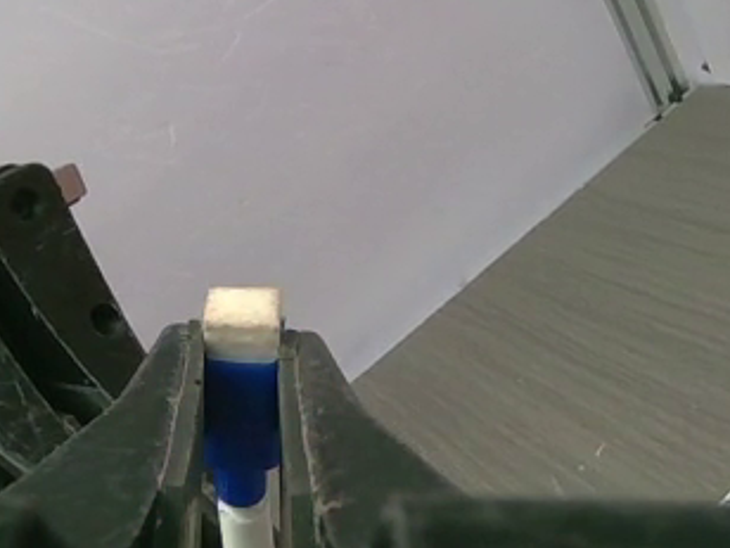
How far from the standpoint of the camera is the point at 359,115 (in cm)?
82.5

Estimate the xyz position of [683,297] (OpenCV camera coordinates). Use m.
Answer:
(0.226, 0.016, 0.697)

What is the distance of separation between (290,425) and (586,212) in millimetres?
768

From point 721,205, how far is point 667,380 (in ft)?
0.618

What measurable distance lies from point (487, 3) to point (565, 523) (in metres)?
0.865

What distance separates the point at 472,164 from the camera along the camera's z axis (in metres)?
0.894

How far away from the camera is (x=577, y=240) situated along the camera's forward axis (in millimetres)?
815

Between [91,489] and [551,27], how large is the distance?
0.873m

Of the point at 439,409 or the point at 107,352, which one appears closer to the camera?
the point at 107,352

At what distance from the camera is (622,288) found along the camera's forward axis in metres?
0.739

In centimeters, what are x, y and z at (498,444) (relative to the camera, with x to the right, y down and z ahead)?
(9.2, 11.9, 67.4)

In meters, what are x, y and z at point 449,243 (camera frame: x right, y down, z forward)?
(0.078, -0.030, 0.904)

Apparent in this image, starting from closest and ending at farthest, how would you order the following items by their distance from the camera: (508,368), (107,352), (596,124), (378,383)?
(107,352)
(508,368)
(378,383)
(596,124)

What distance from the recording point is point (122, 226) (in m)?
0.752

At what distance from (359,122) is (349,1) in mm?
105

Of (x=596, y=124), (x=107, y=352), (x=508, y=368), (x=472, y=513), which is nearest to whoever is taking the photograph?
(x=472, y=513)

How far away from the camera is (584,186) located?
0.882 metres

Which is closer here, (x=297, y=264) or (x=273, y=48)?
(x=273, y=48)

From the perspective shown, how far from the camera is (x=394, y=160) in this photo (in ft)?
2.800

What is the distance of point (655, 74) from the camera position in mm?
950

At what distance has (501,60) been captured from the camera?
2.878 feet

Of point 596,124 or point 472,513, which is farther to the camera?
point 596,124
